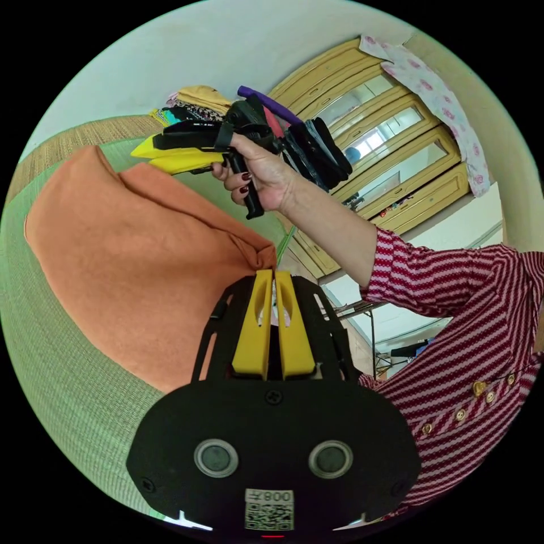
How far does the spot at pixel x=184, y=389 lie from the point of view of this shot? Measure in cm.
Approximately 4.7 cm.
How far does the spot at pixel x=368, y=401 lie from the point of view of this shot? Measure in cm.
Approximately 4.2 cm.
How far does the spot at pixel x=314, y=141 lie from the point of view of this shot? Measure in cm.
Approximately 59.6 cm.
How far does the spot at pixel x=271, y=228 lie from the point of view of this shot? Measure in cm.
Approximately 56.8 cm.
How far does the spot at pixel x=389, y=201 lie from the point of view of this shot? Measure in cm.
Approximately 104.4 cm.
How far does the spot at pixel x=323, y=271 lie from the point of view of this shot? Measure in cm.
Approximately 172.3 cm.
